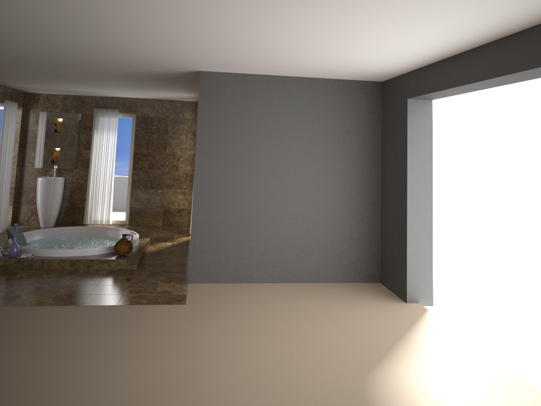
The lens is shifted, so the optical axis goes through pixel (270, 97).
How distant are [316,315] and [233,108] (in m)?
2.46

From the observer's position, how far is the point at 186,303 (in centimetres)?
463

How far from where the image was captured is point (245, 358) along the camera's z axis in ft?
11.4

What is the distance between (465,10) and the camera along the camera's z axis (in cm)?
290

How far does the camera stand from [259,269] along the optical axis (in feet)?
17.8

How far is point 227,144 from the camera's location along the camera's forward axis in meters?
5.53

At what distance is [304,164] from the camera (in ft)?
18.5

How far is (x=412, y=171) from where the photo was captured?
199 inches

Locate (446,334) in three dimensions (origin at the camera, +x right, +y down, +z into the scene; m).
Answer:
(1.57, 2.11, 4.07)

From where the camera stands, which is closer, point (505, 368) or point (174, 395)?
point (174, 395)

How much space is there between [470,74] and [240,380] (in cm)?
299

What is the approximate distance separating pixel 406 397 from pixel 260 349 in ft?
3.80

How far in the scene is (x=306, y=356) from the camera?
3530 millimetres

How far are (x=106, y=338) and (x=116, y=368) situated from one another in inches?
21.8

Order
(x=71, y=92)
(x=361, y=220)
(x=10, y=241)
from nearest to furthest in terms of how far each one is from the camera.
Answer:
(x=361, y=220)
(x=10, y=241)
(x=71, y=92)

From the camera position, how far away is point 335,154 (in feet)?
18.7

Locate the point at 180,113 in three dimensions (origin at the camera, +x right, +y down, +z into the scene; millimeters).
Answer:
(-1824, 324, 9246)

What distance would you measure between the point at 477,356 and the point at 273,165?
9.21 ft

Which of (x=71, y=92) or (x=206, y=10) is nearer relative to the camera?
(x=206, y=10)

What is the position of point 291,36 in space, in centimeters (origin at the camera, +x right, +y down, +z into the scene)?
(17, -50, 372)

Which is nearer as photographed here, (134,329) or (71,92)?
(134,329)

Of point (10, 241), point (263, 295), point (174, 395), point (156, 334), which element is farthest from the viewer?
point (10, 241)

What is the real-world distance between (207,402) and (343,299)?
2418 millimetres
